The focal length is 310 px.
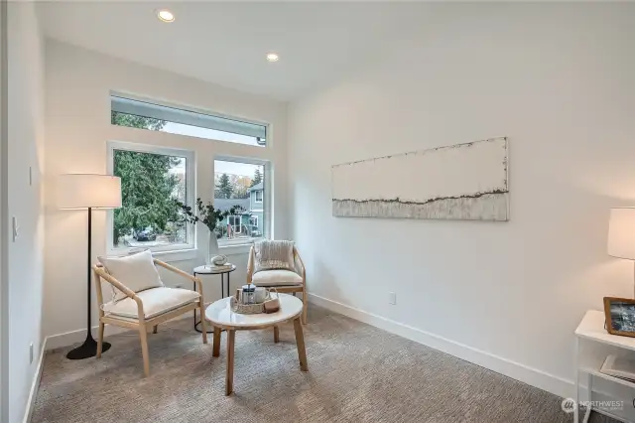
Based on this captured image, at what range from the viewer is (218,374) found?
7.72ft

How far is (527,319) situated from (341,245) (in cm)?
194

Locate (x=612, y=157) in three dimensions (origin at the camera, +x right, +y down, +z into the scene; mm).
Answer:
(1776, -325, 1883)

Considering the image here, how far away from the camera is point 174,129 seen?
3.69 m

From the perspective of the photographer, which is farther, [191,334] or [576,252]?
[191,334]

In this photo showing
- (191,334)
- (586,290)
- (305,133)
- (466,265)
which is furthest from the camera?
(305,133)

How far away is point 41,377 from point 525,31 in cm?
431

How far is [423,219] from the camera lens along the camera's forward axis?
286 centimetres

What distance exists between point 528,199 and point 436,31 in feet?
5.39

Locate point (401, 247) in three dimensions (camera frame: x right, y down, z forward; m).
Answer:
(0.82, 0.35, 3.05)

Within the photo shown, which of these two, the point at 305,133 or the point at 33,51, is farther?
the point at 305,133

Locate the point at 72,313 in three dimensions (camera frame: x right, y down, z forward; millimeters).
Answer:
(-2308, 960, 2953)

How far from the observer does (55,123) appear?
2.86m

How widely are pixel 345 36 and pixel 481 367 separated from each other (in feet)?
10.1

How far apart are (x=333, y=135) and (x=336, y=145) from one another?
14 centimetres

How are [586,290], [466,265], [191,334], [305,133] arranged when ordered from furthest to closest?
[305,133]
[191,334]
[466,265]
[586,290]

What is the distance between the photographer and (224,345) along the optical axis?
9.37ft

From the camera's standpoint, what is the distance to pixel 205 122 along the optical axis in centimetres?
397

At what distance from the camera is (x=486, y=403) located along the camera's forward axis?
2002 mm

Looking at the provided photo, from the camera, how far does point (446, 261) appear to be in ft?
8.83

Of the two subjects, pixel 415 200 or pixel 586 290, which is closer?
pixel 586 290

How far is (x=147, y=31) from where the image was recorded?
9.09 feet

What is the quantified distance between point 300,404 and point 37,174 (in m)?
2.59
